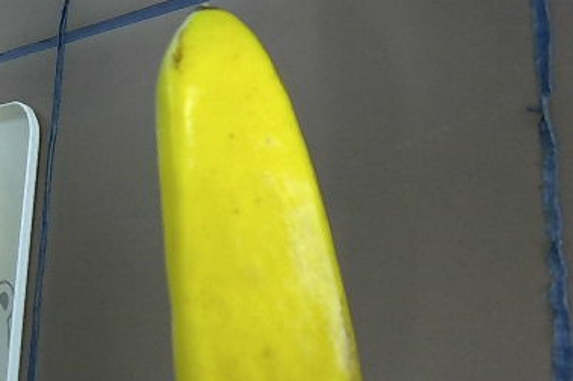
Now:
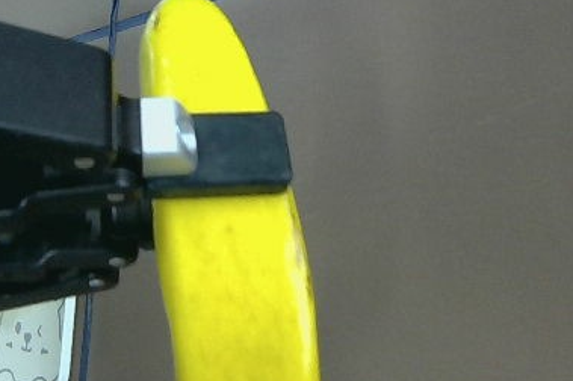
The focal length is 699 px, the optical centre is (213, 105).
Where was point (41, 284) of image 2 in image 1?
moved
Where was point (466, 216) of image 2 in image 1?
[384, 238]
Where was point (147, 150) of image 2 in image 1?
moved
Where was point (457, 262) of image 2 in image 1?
[375, 282]
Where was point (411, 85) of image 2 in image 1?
[338, 108]
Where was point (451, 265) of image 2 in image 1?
[370, 285]
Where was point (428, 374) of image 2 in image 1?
out of view
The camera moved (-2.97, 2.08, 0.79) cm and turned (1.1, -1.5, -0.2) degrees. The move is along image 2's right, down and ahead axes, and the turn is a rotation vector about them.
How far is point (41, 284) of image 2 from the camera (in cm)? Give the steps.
In image 1: it moved, so can't triangulate
Estimated depth ~ 20.4 cm
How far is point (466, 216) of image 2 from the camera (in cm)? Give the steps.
In image 1: (384, 238)
Lens distortion: small
With the camera's turn undone = (384, 238) rotated by (-1.1, 1.5, 0.2) degrees = (404, 254)
Disparity in x = 404 - 466 = -62 px
Pixels from centre = 404 - 213 = 191 px
Depth = (focal length * move right - pixels from centre * move ahead) / disparity = (699 * (-2.97) - 191 * 0.79) / (-62) = (-2076.03 - 150.89) / (-62) = -2226.92 / (-62) = 35.9 cm
